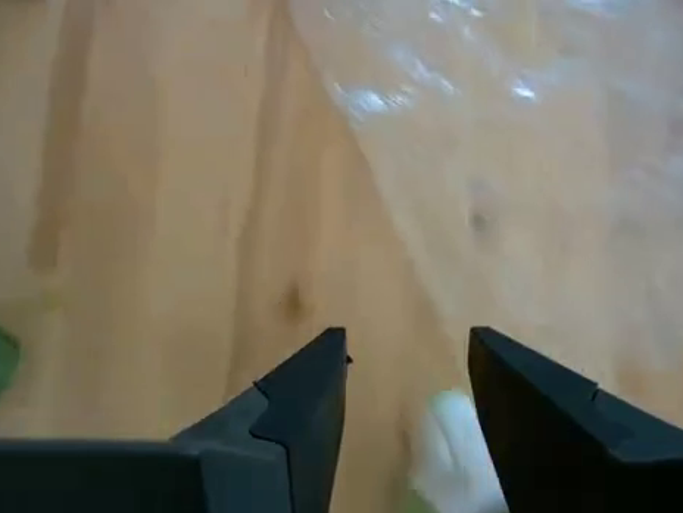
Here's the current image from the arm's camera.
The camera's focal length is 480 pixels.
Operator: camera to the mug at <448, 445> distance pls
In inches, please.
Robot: 10.2
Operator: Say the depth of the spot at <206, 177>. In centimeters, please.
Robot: 26.1
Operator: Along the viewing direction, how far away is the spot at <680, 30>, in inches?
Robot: 12.7
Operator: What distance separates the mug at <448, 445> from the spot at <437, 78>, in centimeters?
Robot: 21.4
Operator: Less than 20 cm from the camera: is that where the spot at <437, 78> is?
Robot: no
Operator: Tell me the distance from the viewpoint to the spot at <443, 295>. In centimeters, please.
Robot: 27.1
